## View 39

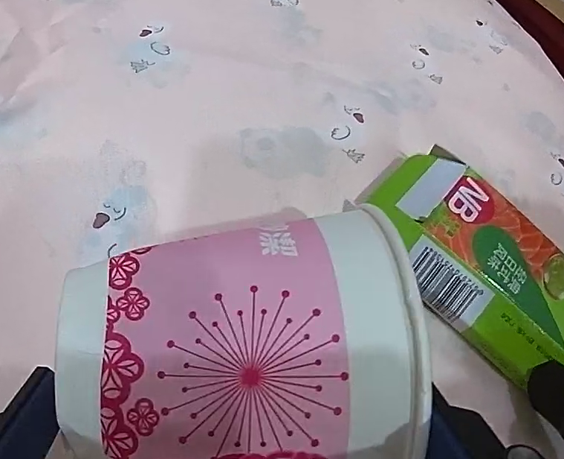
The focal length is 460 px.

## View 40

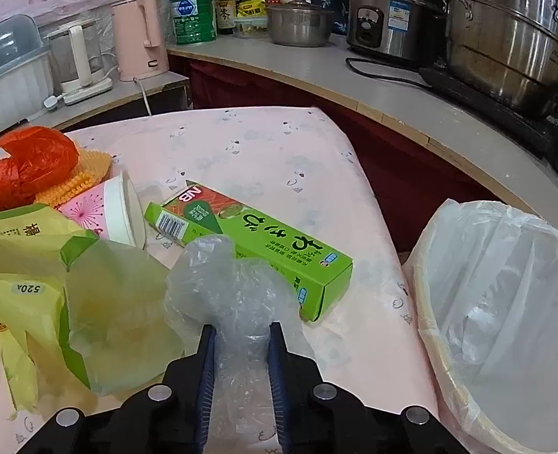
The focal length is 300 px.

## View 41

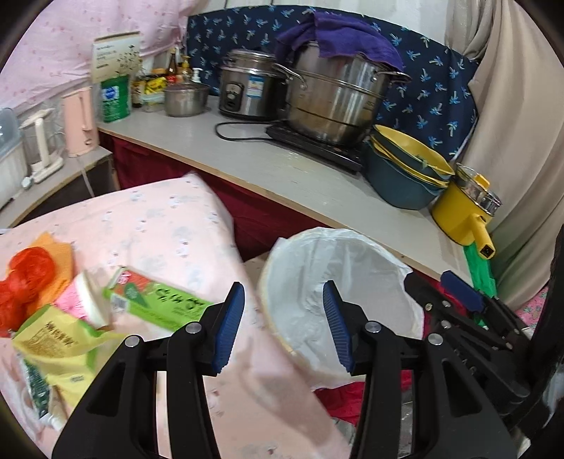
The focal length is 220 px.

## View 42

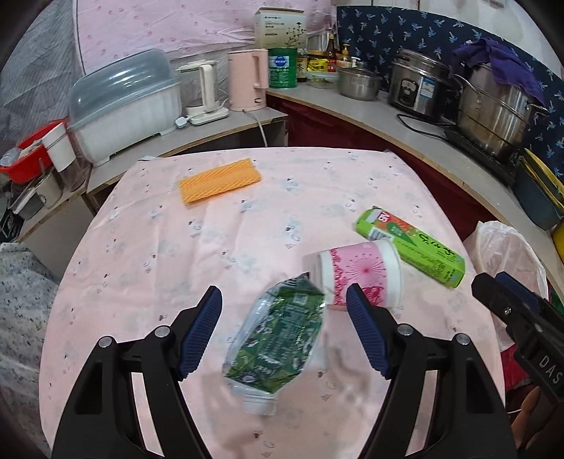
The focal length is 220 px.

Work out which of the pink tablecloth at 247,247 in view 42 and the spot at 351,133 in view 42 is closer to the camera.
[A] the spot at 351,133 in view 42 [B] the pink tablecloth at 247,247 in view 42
B

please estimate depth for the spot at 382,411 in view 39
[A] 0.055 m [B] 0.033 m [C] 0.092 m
C

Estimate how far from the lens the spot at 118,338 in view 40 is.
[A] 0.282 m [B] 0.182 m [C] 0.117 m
C

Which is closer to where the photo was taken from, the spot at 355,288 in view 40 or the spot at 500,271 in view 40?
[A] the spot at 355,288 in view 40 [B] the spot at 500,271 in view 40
A

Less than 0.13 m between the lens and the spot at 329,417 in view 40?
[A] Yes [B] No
A

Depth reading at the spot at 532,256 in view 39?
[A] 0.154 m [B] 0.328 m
A

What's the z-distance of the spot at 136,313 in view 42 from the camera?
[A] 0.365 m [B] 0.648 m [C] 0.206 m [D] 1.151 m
C

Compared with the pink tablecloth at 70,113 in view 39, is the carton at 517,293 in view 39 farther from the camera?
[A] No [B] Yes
A

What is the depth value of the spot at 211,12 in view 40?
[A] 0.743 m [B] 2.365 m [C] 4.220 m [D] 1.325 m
A

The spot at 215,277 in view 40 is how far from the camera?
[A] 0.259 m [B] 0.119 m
B

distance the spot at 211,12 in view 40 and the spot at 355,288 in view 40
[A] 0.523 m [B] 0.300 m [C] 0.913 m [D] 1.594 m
C

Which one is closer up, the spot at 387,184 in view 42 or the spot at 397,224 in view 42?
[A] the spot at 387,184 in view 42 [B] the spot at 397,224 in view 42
B

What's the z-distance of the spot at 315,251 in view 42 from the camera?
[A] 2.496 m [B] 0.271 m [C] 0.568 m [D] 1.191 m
B

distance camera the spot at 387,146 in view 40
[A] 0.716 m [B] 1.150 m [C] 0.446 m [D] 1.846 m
C

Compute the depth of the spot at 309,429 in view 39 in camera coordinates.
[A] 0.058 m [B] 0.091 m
B

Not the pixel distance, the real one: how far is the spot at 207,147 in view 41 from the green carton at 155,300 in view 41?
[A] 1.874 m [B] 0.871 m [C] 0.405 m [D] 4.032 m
C

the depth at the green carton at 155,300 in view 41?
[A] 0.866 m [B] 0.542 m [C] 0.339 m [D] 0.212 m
D

